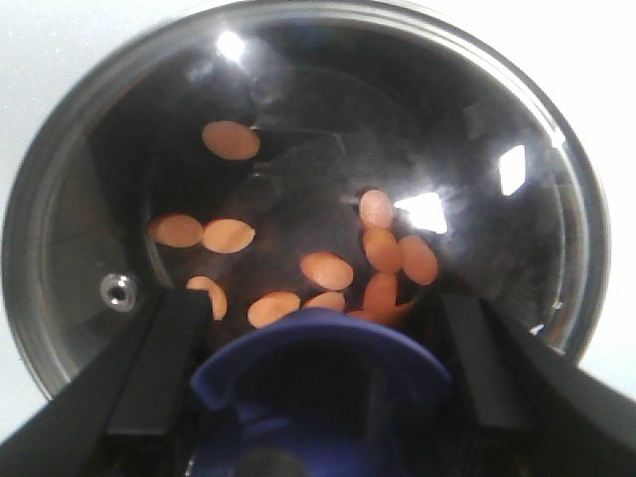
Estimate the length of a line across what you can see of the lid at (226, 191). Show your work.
Physical size: about 20.2 cm
Edge pixels: (9, 207), (589, 167)
Apparent size = sqrt((589 - 9)^2 + (207 - 167)^2) = 581 px
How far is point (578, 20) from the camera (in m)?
0.237
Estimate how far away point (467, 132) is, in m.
0.207
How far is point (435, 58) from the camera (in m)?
0.180
